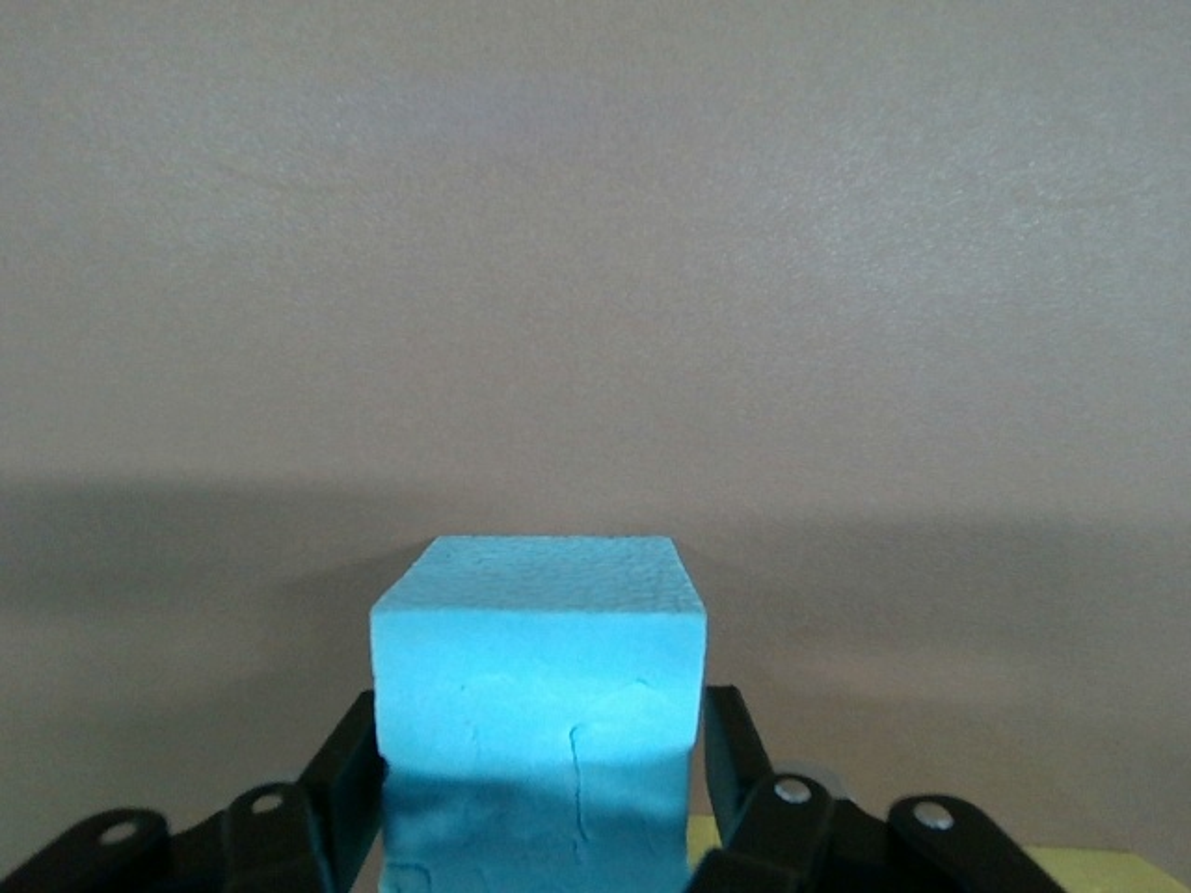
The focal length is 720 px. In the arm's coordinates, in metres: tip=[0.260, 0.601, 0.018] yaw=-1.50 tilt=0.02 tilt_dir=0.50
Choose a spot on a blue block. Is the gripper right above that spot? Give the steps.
Blue block: at (540, 659)
Going straight down, the gripper lands at: (552, 711)
Offset right in the picture ~ 0.001 m
Offset up in the picture ~ 0.027 m
Picture right, in the arm's axes = (cos(yaw), sin(yaw)) = (cos(-1.50), sin(-1.50)) = (0.071, -0.997)
Picture up, in the arm's axes = (-sin(yaw), cos(yaw)) = (0.997, 0.071)
Move = offset right * picture right + offset up * picture up = 0.001 * (0.071, -0.997) + 0.027 * (0.997, 0.071) = (0.027, 0.001) m
Goal = tip + move = (0.260, 0.601) + (0.027, 0.001) = (0.287, 0.602) m
Length of the move = sqrt(0.027**2 + 0.001**2) = 0.027 m
Lined up (within 0.02 m)? 0.027 >= 0.02, so no
